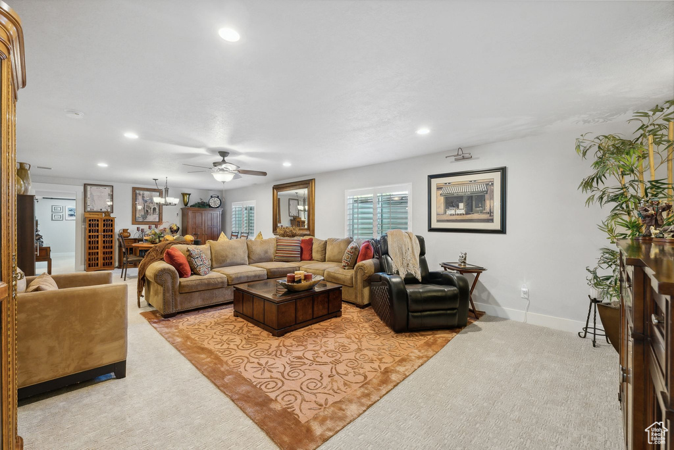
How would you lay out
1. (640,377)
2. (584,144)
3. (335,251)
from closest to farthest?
1. (640,377)
2. (584,144)
3. (335,251)

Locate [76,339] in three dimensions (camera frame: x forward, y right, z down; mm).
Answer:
(2121, -1933, 848)

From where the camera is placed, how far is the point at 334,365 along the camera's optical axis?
99.8 inches

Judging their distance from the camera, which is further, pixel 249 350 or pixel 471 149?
pixel 471 149

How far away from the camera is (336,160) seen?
5.12 metres

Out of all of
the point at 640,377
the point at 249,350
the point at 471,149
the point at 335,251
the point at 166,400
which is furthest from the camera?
the point at 335,251

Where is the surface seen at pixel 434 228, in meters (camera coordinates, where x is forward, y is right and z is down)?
(4.57, 1.56, 0.06)

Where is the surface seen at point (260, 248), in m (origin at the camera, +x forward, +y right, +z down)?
(5.78, -1.55, 0.47)

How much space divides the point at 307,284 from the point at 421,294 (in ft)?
4.35

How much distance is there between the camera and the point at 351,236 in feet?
18.9

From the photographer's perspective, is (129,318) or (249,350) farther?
(129,318)

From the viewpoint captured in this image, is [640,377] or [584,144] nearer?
[640,377]

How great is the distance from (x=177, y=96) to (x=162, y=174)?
4708mm

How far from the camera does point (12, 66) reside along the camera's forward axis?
111 cm

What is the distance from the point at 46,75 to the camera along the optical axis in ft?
7.32

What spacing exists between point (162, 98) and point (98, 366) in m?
2.33

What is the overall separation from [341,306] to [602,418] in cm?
283

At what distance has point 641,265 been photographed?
0.92 m

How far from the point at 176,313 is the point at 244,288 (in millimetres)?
1067

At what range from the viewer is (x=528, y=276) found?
3.75 metres

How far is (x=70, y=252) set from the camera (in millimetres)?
10805

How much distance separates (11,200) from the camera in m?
1.12

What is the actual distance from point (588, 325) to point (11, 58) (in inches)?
199
